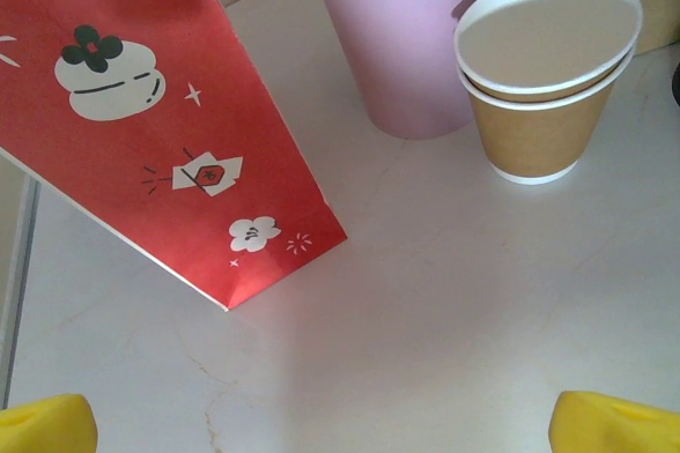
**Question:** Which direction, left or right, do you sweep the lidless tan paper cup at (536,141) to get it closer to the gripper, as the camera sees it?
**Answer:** left

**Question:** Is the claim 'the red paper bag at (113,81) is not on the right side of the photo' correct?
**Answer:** yes

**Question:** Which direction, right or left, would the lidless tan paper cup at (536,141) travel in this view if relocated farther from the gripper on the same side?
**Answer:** right

